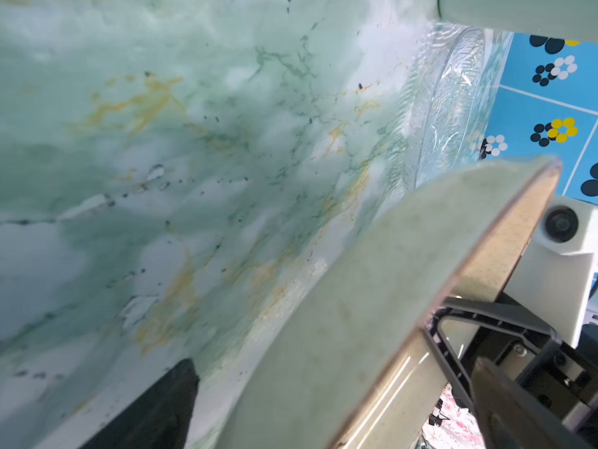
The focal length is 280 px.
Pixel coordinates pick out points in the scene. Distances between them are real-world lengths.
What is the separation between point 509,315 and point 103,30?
20.2 cm

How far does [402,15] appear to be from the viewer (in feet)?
0.493

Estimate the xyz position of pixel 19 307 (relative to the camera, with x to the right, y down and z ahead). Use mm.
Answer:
(-63, 17, 75)

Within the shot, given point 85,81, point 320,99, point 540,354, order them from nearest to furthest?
1. point 85,81
2. point 320,99
3. point 540,354

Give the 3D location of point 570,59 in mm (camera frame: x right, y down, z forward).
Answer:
(483, -274, 434)

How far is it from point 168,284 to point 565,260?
0.217 meters

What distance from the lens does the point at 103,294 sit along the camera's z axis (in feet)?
0.286

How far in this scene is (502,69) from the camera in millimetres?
443

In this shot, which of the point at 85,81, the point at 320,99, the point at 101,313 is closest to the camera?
the point at 85,81

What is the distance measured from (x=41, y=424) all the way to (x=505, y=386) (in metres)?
0.128

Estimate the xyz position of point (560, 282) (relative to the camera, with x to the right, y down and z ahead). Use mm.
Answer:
(166, 35, 161)

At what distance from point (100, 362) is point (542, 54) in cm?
70.5

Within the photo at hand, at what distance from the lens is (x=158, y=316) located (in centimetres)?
10.3

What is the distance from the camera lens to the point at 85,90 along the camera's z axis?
67 millimetres

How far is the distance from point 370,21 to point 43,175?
0.138 meters

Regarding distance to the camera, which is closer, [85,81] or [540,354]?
[85,81]

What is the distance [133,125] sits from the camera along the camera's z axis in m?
0.076

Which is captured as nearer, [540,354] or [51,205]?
[51,205]

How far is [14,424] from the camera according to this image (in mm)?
84

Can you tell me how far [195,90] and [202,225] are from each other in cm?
4.1

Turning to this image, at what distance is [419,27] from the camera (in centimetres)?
17.0

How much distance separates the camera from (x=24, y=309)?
75 millimetres

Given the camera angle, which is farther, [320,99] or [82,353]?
[320,99]
